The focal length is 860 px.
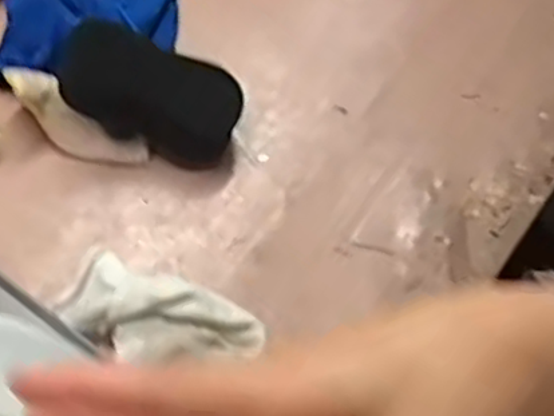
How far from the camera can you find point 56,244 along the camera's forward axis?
1.843 ft

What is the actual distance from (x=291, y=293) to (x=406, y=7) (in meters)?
0.274

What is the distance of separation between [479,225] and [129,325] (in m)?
0.253

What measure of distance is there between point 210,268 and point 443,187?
0.571 feet

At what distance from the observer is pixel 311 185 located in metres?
0.612

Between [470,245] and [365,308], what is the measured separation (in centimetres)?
9.0

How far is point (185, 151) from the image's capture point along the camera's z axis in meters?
0.600

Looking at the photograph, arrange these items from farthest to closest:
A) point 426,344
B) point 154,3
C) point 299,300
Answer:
point 154,3
point 299,300
point 426,344

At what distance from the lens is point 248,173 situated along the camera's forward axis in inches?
24.16

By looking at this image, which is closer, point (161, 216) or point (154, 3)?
point (161, 216)

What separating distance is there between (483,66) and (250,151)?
0.192m

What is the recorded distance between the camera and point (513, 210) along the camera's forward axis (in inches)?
24.26

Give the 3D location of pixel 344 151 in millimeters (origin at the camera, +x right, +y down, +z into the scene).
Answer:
(47, -39, 629)

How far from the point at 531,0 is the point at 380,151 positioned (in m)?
0.197

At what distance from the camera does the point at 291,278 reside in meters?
0.571

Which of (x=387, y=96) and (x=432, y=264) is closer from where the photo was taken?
(x=432, y=264)

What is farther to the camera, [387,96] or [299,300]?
[387,96]

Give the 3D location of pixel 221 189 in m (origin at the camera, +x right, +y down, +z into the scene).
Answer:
(-0.039, -0.013, 0.599)

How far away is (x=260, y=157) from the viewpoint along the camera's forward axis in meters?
0.621

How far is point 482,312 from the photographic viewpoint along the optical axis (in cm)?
28.0

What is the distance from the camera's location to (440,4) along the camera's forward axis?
2.356 feet

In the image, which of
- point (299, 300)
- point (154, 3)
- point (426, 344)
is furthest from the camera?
point (154, 3)

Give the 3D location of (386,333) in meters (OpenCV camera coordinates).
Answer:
(0.033, 0.039, 0.267)
